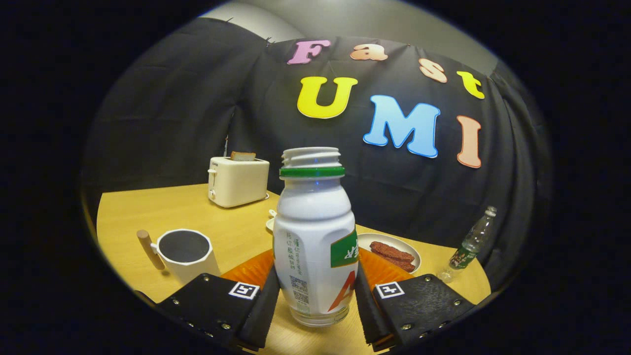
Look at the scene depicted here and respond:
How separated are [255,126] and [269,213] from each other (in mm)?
592

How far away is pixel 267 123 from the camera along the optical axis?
29.79 inches

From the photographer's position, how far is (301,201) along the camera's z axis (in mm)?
84

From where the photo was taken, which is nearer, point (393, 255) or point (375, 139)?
point (393, 255)

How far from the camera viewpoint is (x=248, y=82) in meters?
0.78

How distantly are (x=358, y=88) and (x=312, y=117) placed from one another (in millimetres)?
268

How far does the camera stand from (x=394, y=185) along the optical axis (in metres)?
0.60

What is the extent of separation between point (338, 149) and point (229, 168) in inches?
17.10

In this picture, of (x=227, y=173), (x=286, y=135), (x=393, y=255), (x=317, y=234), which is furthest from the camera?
(x=286, y=135)

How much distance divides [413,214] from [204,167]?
1.11m

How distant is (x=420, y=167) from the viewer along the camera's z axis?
553 mm

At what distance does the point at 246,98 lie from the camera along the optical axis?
793mm

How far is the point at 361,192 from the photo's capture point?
64.8 centimetres

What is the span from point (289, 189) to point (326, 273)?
0.201ft

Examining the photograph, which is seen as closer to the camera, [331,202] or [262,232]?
[331,202]

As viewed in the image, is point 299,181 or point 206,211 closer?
point 299,181

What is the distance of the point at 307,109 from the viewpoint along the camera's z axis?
0.68 meters

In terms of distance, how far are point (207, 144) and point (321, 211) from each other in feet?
3.14

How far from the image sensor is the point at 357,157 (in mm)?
637

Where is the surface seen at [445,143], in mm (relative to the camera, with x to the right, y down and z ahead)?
(526, -194, 499)

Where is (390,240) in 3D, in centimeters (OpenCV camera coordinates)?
(20.1, 18.1, 39.6)

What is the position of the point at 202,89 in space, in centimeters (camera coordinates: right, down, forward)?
(-63.7, -58.9, 55.4)

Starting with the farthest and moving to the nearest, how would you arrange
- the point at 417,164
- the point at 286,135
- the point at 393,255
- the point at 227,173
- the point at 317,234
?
the point at 286,135, the point at 417,164, the point at 227,173, the point at 393,255, the point at 317,234
